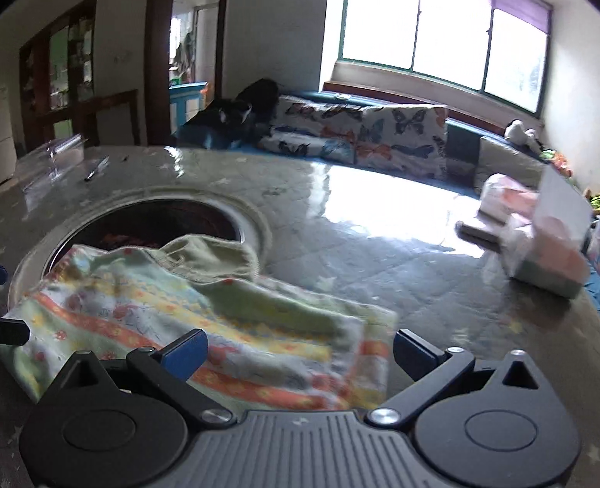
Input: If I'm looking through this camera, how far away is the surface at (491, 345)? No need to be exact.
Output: Around 0.19 m.
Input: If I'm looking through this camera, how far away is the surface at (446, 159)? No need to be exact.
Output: Around 1.65 m.
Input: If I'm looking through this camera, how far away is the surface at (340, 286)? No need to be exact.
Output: Around 0.24 m.
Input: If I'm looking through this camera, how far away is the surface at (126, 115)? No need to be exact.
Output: Around 2.24 m.
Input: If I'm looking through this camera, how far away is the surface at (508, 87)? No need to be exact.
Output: Around 1.90 m.
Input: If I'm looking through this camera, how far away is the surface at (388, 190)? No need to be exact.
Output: Around 0.45 m.
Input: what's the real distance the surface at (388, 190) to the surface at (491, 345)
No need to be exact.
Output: Around 0.31 m.
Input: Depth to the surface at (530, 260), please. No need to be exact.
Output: Around 0.25 m.
